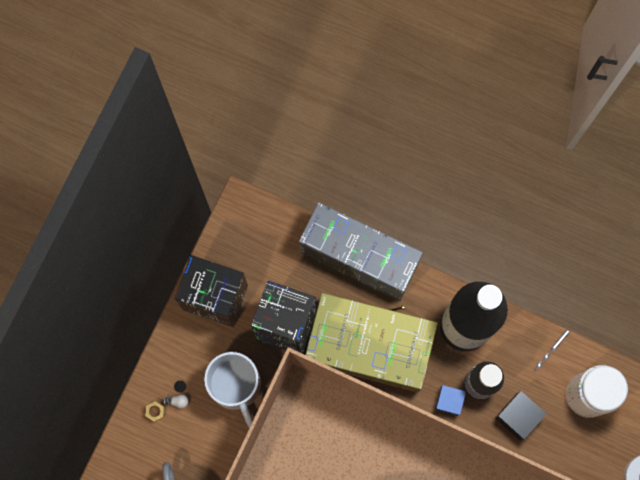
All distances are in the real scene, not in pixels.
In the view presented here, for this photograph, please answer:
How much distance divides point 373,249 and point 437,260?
3.181 ft

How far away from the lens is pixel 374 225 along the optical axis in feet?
9.54

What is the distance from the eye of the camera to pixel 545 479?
6.350 ft

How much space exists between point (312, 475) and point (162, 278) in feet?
1.79

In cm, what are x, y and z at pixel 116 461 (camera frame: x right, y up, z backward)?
(-29.7, -32.4, -197.9)

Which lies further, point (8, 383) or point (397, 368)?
point (397, 368)

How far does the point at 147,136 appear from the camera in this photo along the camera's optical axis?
180.6cm

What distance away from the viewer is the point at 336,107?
2.96 metres

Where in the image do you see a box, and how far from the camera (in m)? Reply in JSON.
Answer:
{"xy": [371, 342], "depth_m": 1.947}

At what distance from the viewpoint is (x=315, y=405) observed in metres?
1.99

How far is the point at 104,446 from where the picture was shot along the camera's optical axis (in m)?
1.98

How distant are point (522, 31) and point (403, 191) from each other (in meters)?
0.45

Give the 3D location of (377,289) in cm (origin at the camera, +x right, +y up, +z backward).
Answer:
(8.6, -7.4, -201.5)

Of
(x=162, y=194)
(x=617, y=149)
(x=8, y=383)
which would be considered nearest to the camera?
(x=8, y=383)

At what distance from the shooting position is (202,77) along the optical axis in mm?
2969

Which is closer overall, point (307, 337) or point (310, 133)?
point (307, 337)

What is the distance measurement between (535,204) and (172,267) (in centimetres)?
89.4

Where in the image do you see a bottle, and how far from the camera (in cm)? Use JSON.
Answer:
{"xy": [483, 380], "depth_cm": 186.1}

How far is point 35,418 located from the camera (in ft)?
6.25
